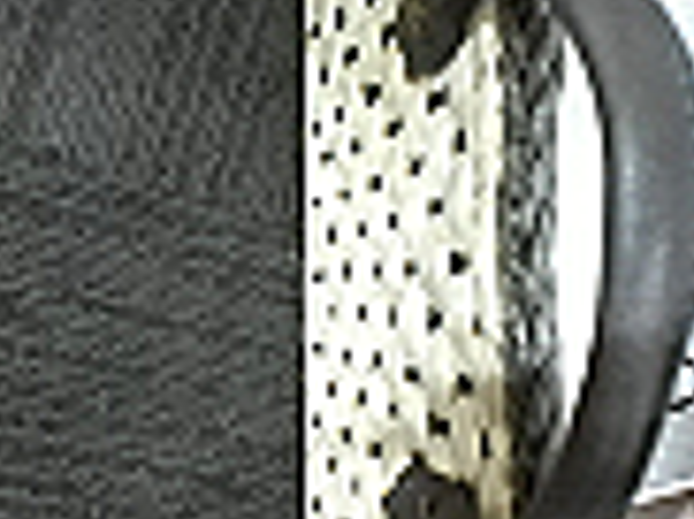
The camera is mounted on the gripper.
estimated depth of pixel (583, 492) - 99 mm
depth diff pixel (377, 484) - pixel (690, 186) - 126 mm
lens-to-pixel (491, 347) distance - 153 mm
